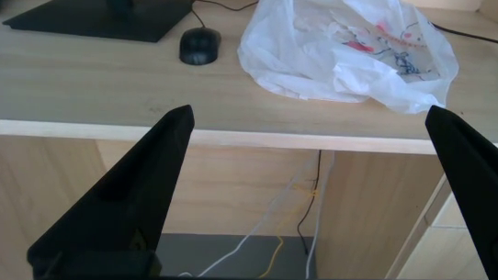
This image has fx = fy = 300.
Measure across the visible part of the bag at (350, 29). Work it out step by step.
True size ~ 28.8 cm
Opposite edges: (253, 16), (448, 43)
Size in the image = sqrt((448 - 253)**2 + (43 - 16)**2) = 197 px
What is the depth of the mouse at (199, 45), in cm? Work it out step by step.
True size ~ 5.0 cm
Opposite edges: (180, 45), (219, 45)
Size in the image = 219 - 180 = 39 px
Distance = focal length * true size / size in the image = 300 * 5.0 / 39 = 38.5 cm
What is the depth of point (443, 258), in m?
0.457
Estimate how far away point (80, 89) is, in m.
0.327
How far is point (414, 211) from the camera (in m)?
0.436
